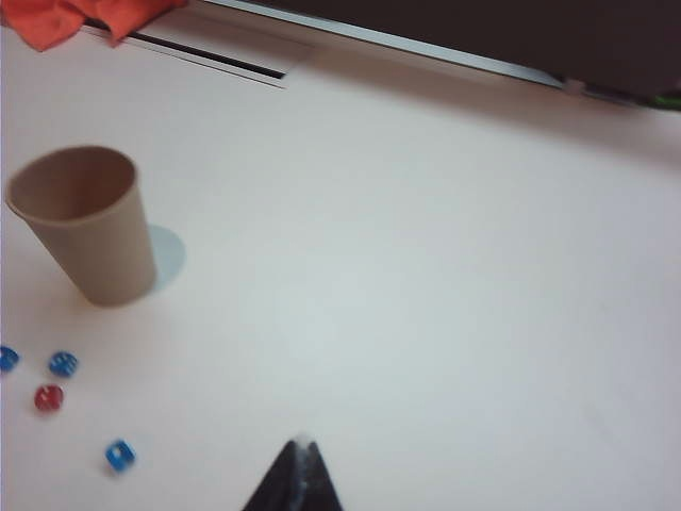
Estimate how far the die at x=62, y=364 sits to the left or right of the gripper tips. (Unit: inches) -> 6.8 inches left
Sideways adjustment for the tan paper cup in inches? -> 7.2 inches left
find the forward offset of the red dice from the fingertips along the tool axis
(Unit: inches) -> 5.4 inches
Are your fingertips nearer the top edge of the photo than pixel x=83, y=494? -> yes
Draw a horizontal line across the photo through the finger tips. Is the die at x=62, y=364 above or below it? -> above
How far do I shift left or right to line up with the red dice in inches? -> 6.8 inches left
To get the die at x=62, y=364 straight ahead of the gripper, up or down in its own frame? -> down
